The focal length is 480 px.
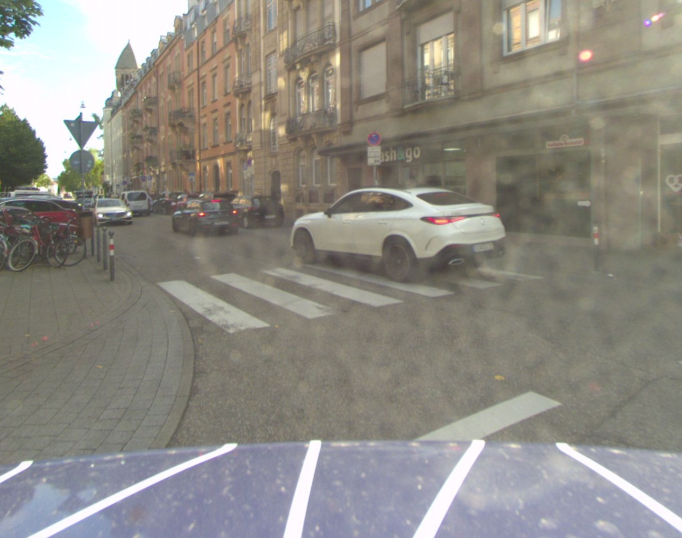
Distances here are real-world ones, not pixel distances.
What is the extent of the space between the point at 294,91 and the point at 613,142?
1648cm

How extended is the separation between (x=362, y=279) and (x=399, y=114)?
935cm

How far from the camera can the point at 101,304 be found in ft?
24.7

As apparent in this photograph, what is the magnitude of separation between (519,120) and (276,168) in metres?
17.1

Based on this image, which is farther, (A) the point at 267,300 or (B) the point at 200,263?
(B) the point at 200,263

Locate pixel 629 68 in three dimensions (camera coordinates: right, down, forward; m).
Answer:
(6.16, -4.28, 10.13)

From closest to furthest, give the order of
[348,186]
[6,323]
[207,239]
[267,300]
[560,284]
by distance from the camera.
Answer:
[6,323]
[267,300]
[560,284]
[207,239]
[348,186]

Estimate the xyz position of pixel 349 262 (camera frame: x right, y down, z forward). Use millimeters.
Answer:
(128, -138, 9093)

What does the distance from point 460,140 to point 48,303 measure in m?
11.4

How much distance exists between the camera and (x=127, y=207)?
1020 inches

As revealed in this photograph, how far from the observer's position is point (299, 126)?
23.8 m

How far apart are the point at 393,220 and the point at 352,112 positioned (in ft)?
40.4

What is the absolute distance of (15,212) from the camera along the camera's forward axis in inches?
464

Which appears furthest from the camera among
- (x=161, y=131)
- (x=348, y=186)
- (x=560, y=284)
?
(x=161, y=131)

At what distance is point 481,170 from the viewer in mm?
13869

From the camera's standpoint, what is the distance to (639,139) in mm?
10220

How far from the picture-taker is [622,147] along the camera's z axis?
10497mm

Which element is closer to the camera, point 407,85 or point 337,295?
point 337,295

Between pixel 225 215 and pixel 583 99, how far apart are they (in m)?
11.9

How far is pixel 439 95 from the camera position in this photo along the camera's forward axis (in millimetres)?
14580

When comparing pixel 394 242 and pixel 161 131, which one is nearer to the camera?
pixel 394 242

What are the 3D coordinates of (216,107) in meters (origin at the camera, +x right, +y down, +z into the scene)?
(-9.39, -12.05, 34.25)

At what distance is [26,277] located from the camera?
32.4ft
